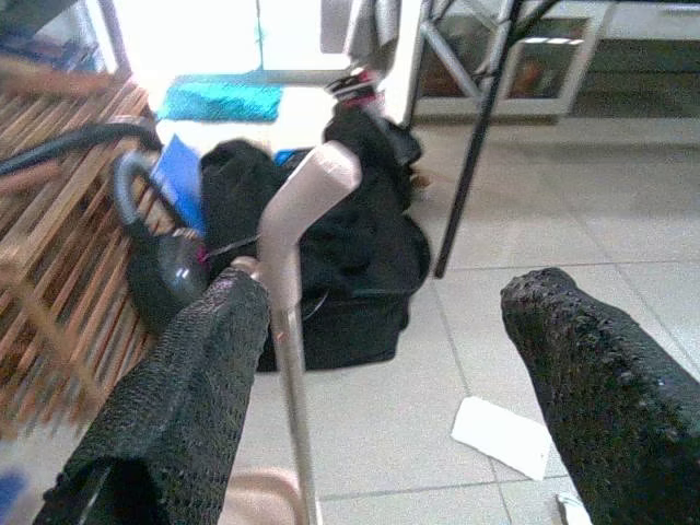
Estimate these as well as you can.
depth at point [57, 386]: 83 cm.
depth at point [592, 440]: 7 cm.
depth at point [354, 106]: 119 cm.
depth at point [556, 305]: 8 cm.
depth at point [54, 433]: 84 cm.
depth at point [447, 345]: 102 cm.
